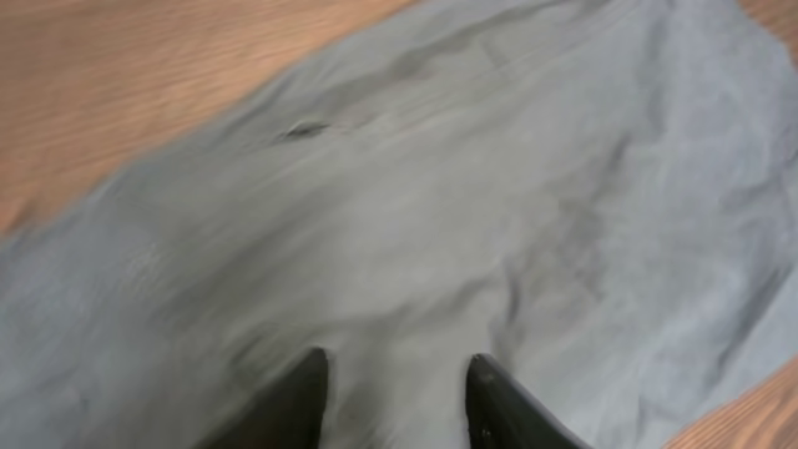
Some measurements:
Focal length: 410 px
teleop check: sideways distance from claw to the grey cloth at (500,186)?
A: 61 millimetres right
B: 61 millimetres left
A

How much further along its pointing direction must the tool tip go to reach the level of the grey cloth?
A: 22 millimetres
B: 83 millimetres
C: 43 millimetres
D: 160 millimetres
D

